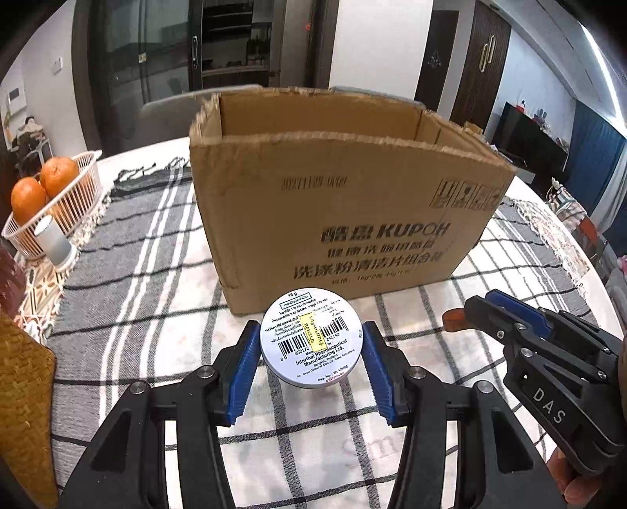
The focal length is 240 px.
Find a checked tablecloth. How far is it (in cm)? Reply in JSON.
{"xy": [157, 312], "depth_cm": 19.0}
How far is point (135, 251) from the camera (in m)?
0.23
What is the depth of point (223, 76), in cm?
221.2
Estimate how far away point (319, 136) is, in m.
0.10
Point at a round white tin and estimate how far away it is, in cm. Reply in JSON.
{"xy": [312, 336], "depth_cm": 10.7}
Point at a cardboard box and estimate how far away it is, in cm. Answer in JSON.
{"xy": [345, 211], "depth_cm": 13.1}
